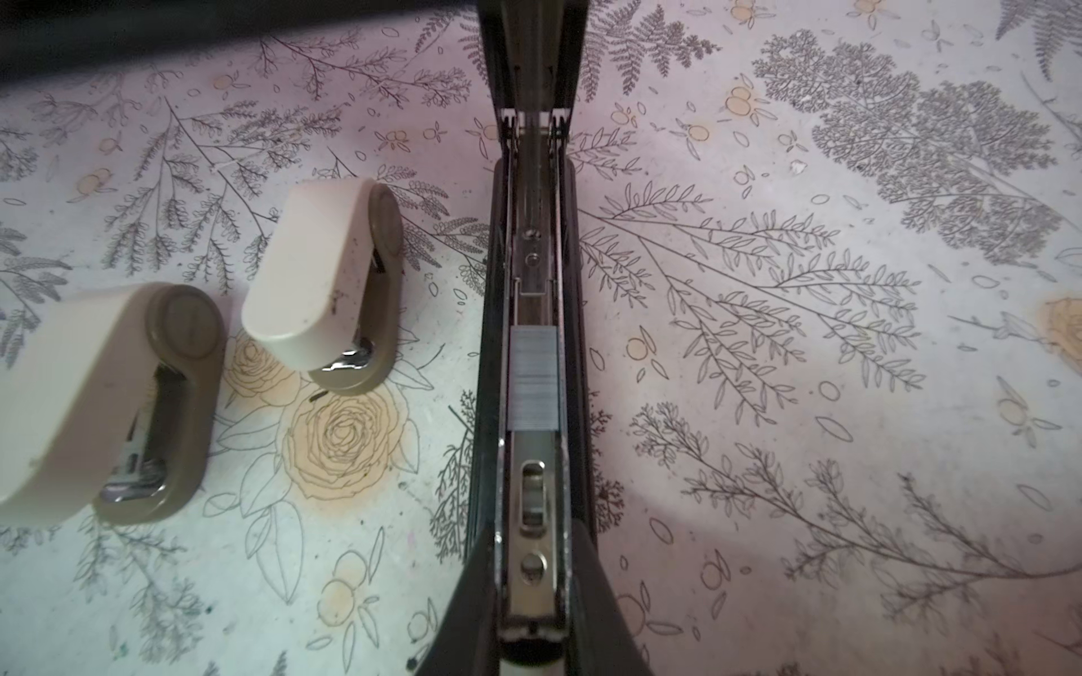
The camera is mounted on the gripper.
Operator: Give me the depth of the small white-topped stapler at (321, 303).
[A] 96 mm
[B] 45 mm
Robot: A
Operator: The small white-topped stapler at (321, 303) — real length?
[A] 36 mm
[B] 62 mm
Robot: B
